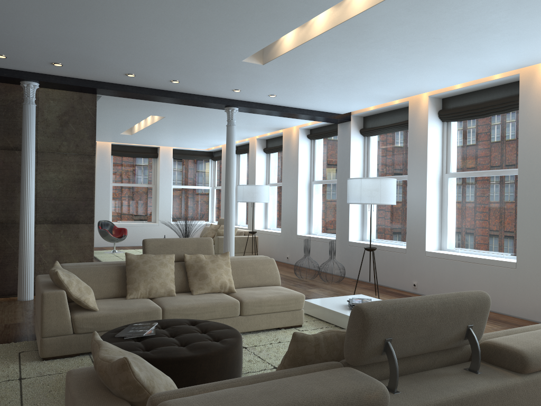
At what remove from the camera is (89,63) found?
5.66m

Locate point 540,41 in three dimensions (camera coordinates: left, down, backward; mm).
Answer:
(-2674, -1597, -4637)

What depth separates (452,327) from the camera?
2112 millimetres

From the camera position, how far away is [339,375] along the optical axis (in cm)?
177

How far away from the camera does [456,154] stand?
7.03 m

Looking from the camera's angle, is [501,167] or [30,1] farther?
[501,167]

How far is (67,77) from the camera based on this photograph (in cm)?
631

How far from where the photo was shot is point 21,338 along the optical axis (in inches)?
178

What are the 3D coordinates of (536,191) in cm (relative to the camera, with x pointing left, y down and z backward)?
(-316, -14, -556)

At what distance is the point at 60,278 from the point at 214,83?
3616 millimetres

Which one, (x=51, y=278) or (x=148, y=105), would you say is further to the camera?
(x=148, y=105)

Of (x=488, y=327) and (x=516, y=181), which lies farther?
(x=516, y=181)

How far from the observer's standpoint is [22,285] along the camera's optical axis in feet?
20.3

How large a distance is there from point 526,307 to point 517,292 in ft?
0.68

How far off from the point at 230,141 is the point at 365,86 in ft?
7.68

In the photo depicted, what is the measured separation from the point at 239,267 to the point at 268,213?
6.75 meters

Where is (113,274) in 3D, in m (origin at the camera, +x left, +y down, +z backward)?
(1.56, 0.71, -4.66)

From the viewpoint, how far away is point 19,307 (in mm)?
5806

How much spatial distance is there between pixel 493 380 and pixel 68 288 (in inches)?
129

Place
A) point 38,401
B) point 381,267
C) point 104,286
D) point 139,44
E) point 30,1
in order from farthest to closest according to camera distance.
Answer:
point 381,267 > point 139,44 > point 104,286 > point 30,1 > point 38,401

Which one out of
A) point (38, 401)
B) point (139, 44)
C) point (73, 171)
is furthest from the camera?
point (73, 171)

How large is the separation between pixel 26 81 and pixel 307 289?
16.3 feet

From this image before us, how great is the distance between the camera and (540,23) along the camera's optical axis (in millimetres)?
4187
